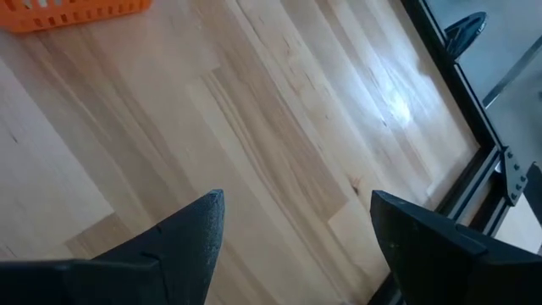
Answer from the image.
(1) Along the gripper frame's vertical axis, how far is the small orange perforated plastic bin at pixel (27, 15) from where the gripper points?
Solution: 7.5cm up
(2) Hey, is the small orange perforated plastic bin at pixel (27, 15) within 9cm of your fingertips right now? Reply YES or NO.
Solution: NO
